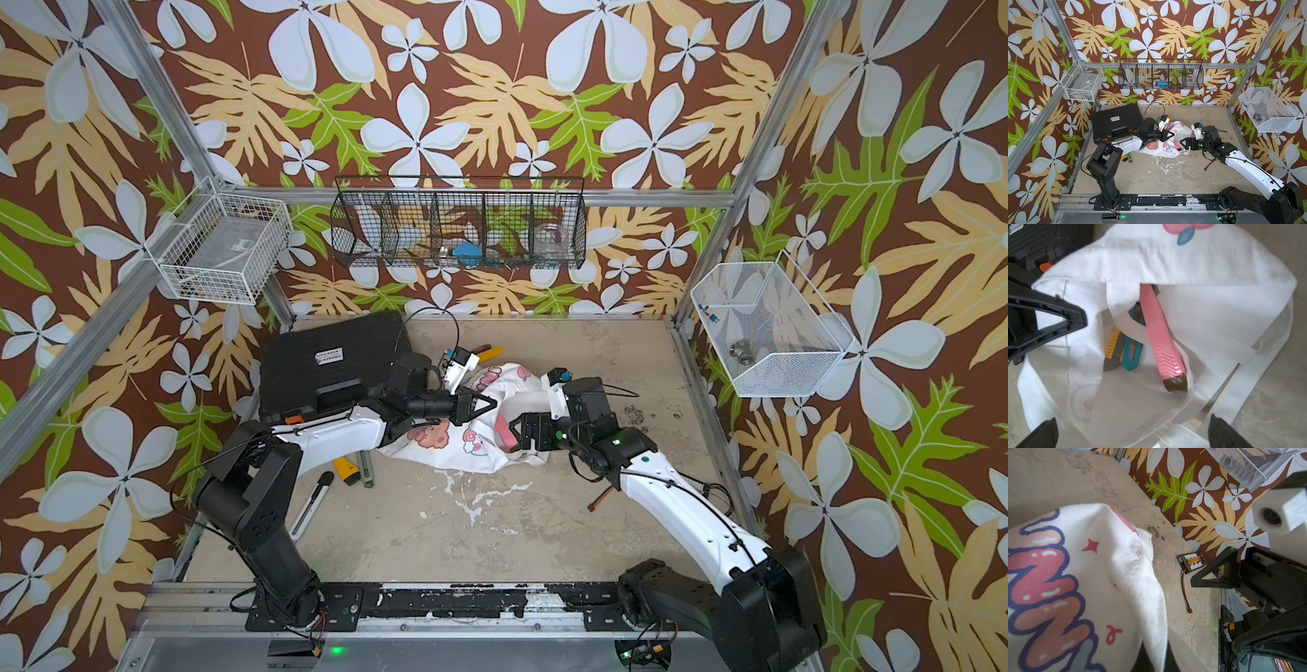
* **sensor-to-pouch at x=1192, y=258 distance:** 112 mm.
* **closest between point x=1156, y=367 and point x=1214, y=425:** Point x=1214, y=425.
* **estimated depth of the pink art knife at x=1157, y=333:** 246 mm.
* **3D distance between the pink art knife at x=1157, y=333 and the pouch at x=1192, y=258:** 142 mm.
